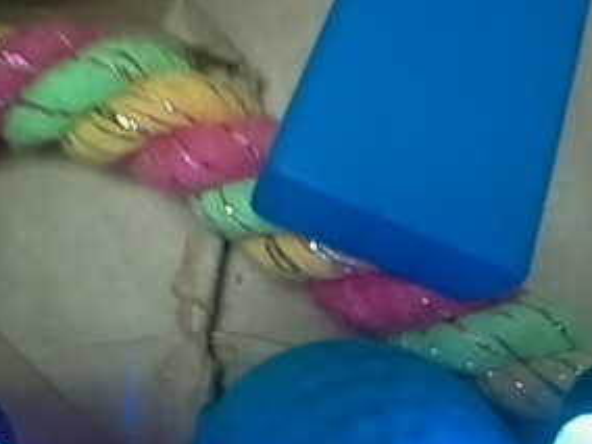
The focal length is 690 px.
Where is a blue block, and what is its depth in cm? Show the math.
Position in the image: (420, 138)
Edges: (336, 4), (567, 100)
Size in the image = √((567 - 336)² + (100 - 4)²) = 250 px
Actual size ≈ 2.8 cm
Distance from the camera = focal length · actual size / size in the image = 690 · 2.8 / 250 = 7.7 cm
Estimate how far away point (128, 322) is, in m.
0.10
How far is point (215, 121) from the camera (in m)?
0.09
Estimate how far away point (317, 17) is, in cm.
10.5
